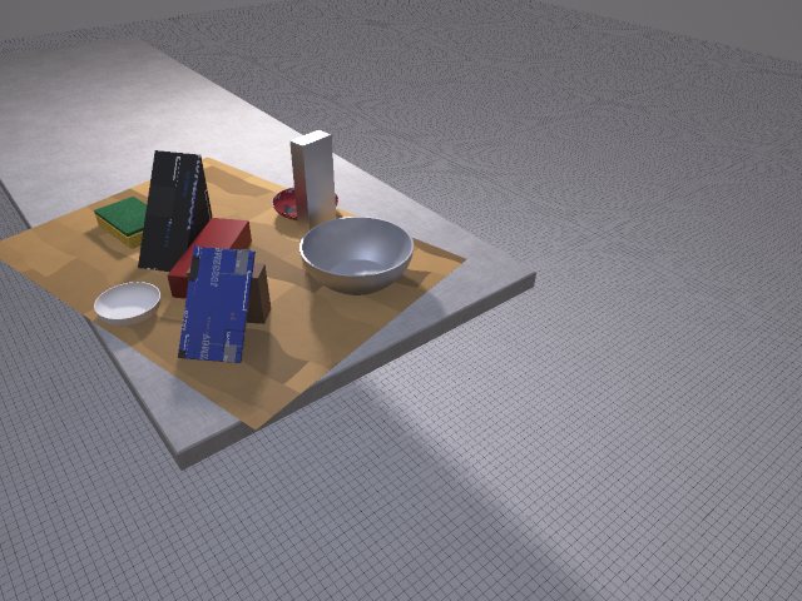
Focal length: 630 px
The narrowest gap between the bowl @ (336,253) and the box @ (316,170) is 1.5 cm.
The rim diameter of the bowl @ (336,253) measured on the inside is 15.3 cm.
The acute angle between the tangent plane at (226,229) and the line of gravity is 90 deg.
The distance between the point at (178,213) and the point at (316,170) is 21.9 cm.
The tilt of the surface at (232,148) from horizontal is 0 deg.
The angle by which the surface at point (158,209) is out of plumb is 39 deg.
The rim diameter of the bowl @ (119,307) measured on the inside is 8.0 cm.
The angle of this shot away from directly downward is 53 deg.
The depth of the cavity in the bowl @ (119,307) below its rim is 2.1 cm.
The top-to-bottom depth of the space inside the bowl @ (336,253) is 5.4 cm.
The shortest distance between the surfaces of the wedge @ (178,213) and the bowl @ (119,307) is 6.3 cm.
